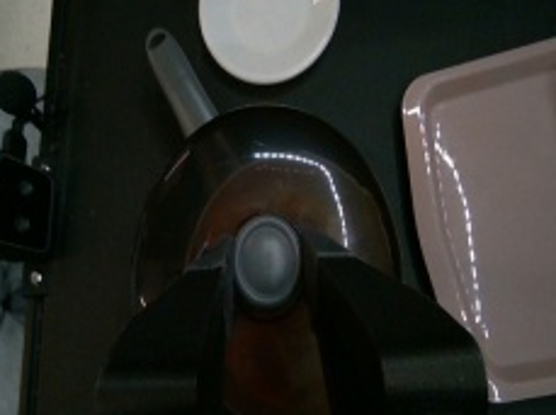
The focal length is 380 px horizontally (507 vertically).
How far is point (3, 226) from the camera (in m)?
0.238
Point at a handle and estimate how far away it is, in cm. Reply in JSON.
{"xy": [178, 81], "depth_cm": 24.9}
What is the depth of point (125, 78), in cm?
29.9
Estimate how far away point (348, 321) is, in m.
0.090
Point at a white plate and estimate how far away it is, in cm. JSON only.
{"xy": [273, 1], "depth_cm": 28.9}
